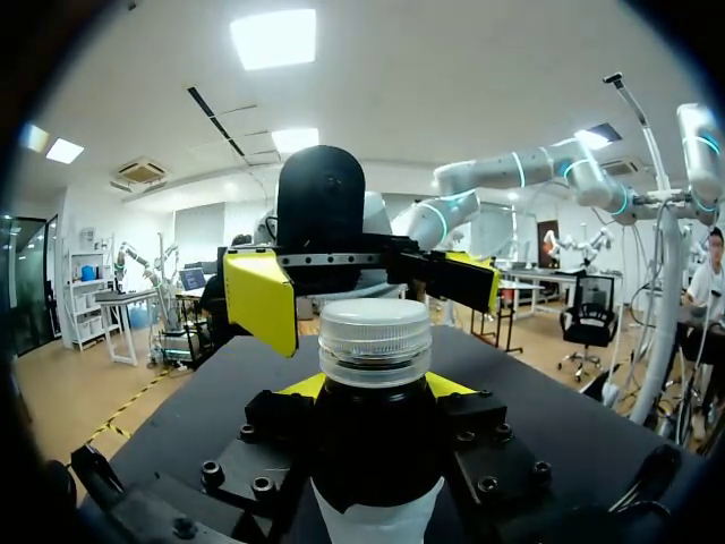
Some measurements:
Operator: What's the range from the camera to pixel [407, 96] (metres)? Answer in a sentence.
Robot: The camera is 1.83 m from pixel [407, 96].
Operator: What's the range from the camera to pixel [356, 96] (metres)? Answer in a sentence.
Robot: The camera is 1.85 m from pixel [356, 96].
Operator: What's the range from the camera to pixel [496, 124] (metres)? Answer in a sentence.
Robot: The camera is 2.10 m from pixel [496, 124].
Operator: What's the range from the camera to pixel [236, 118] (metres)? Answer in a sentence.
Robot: The camera is 1.86 m from pixel [236, 118].
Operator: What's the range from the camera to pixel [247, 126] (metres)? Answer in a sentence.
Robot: The camera is 2.11 m from pixel [247, 126].
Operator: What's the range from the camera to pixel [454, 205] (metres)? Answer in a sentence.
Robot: The camera is 0.55 m from pixel [454, 205].
